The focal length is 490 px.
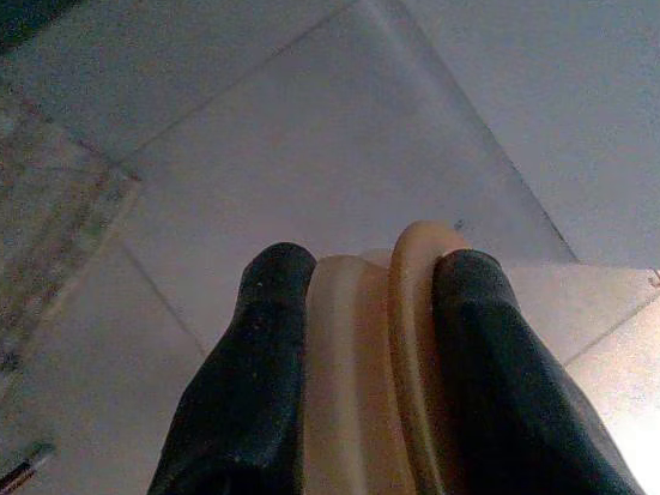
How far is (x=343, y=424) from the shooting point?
0.070 m

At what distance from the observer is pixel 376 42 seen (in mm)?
689

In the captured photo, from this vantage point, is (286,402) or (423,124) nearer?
(286,402)

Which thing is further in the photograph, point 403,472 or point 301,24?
point 301,24

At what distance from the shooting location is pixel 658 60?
14.11 inches

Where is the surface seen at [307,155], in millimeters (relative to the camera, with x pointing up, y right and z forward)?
(129, -32, 685)

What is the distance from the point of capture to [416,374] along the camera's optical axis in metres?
0.072

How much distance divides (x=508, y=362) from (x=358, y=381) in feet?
0.074

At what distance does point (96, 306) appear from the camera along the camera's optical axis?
67.8 cm

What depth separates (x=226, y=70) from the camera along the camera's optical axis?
2.250 feet

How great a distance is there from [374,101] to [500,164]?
19.8 cm

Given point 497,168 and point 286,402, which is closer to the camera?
point 286,402

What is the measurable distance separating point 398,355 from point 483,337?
0.045 ft

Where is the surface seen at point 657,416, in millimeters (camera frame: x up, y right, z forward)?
(-246, 476, 697)

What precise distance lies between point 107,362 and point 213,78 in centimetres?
42.4

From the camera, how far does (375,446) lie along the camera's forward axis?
68 millimetres

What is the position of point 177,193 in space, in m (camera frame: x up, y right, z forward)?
(0.075, -0.212, 0.682)

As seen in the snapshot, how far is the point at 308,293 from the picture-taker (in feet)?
0.297

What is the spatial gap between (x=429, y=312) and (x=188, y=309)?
2.106ft

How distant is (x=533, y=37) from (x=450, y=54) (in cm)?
18.8

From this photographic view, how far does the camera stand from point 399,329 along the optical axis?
79mm
